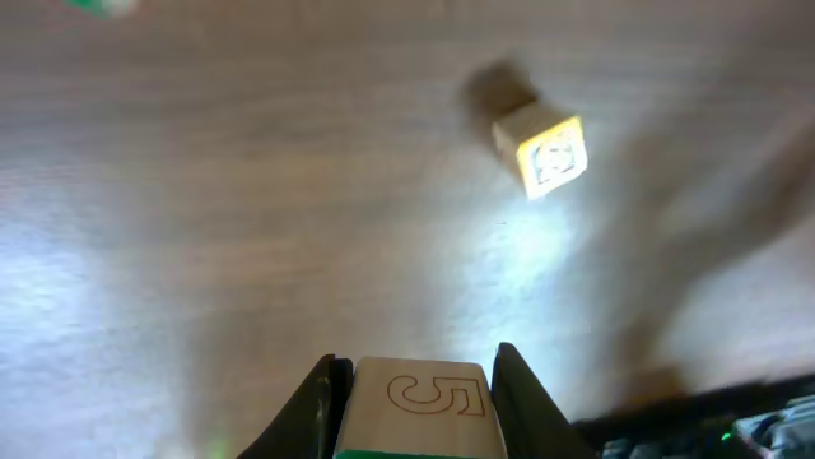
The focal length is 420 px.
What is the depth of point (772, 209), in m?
0.30
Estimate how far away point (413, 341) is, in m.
0.29
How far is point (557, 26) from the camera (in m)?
0.19
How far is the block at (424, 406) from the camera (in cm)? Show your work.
True size: about 2.7 cm
Edge pixels: (346, 408), (493, 406)
Size in pixels = sqrt((493 - 346)^2 + (408 - 406)^2) = 147 px
Distance = focal length * true size / size in pixels = 420 * 2.7 / 147 = 7.7 cm
